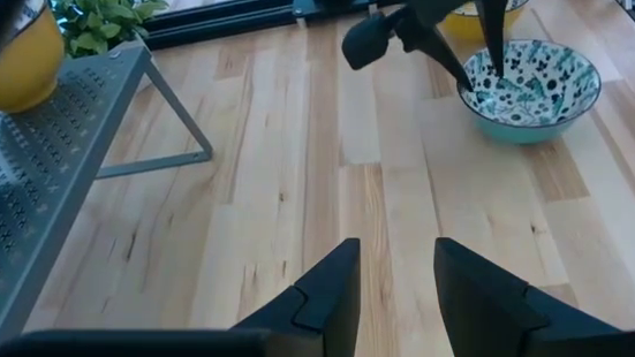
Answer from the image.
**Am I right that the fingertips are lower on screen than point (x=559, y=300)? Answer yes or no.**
no

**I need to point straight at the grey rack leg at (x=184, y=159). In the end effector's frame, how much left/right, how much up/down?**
left 8.6 inches, then down 2.1 inches

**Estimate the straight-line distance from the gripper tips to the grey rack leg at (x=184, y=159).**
around 15.2 inches

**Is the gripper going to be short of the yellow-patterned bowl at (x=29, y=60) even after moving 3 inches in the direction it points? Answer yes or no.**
yes

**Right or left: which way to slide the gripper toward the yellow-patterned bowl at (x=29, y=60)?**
left

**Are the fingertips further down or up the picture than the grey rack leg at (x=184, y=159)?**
down

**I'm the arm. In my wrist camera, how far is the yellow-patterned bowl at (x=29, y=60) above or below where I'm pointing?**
up 2.1 inches

